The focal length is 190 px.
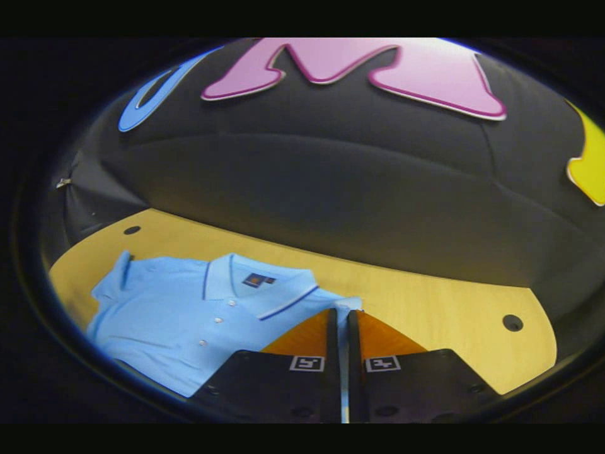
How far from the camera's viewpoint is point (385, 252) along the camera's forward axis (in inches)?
11.62

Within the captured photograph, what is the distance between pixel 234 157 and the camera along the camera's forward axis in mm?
267

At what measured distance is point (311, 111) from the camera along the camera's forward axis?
7.23 inches

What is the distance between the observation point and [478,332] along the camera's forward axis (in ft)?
0.483

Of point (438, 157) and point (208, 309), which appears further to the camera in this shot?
point (208, 309)

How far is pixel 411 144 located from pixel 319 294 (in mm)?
245

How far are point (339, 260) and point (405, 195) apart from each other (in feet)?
0.616

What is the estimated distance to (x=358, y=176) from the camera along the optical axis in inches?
8.80

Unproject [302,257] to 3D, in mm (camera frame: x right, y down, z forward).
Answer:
(-1, 64, 355)

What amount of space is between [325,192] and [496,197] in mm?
248

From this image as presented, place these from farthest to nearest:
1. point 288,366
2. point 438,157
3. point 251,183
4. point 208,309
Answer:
point 251,183 > point 208,309 > point 438,157 > point 288,366

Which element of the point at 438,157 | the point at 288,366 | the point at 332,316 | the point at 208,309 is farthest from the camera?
the point at 208,309

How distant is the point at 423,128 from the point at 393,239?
0.194 metres

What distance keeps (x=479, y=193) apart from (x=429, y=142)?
10.5cm

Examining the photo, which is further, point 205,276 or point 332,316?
point 205,276

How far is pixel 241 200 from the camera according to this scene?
12.98 inches

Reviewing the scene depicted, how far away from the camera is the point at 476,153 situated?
0.130 meters

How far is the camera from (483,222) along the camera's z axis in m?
0.179

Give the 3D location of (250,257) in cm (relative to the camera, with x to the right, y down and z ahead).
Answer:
(-10.1, 6.3, 35.0)

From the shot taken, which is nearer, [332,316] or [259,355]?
[259,355]

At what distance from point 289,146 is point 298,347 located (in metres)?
0.240

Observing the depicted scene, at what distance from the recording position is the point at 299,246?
1.186 ft

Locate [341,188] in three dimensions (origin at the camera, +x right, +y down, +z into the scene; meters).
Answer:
(0.050, -0.058, 0.246)
